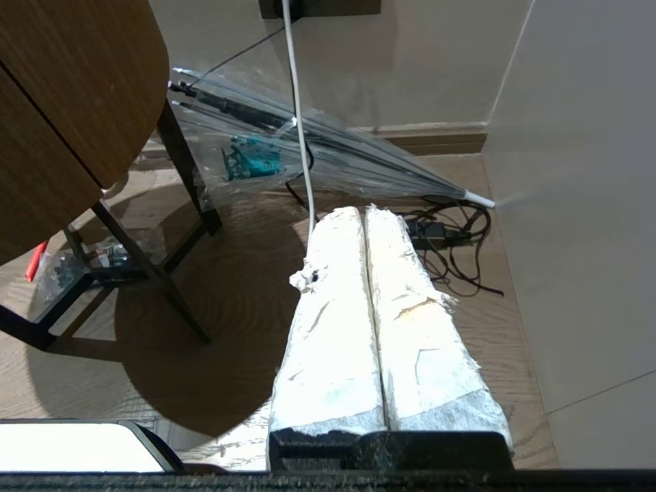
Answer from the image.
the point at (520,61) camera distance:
67.6 centimetres
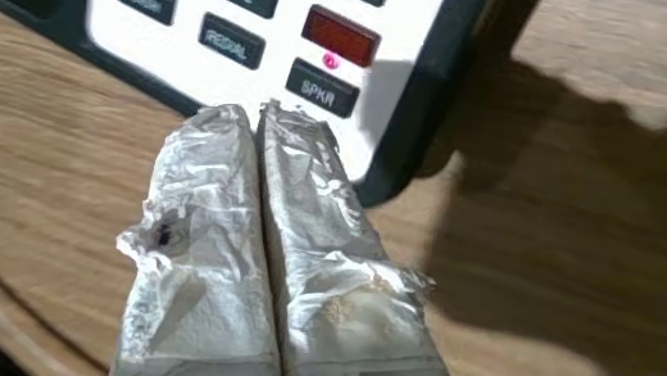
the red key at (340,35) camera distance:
15.9 centimetres
